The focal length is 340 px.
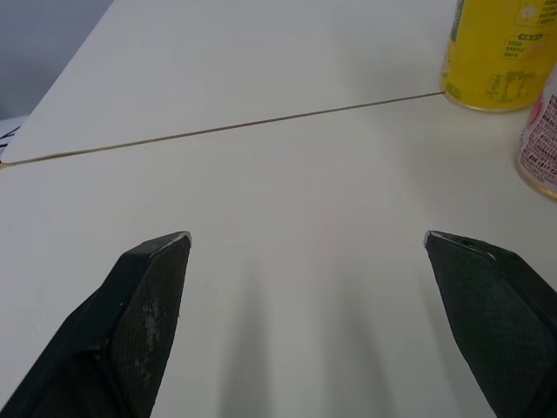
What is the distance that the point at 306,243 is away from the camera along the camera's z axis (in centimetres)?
17.1

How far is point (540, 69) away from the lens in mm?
190

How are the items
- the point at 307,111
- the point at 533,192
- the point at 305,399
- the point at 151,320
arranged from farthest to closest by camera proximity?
1. the point at 307,111
2. the point at 533,192
3. the point at 305,399
4. the point at 151,320

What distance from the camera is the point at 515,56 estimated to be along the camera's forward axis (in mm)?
187

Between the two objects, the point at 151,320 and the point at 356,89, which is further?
the point at 356,89

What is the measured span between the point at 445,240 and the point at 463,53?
165 mm

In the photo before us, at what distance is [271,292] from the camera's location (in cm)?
15.6

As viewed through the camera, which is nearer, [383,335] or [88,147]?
[383,335]

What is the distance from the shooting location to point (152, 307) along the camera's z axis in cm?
7.1

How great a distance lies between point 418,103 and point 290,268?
15.6 cm

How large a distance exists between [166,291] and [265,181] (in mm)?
133

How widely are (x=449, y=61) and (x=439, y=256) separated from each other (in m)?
0.175

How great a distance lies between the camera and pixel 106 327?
5.7 centimetres

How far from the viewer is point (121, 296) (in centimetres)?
6.3

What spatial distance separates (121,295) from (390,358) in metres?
0.108

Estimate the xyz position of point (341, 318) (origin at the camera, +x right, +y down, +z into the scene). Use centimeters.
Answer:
(2.6, 4.6, 14.5)

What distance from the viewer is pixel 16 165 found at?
0.835 ft

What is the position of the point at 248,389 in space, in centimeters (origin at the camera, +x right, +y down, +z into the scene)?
(-1.2, 7.0, 13.2)

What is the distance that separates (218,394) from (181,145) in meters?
0.168

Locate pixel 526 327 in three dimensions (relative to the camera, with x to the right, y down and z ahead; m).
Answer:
(0.045, 0.021, 0.061)

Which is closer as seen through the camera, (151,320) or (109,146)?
(151,320)

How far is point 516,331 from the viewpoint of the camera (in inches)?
2.50

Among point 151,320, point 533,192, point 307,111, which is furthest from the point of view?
point 307,111
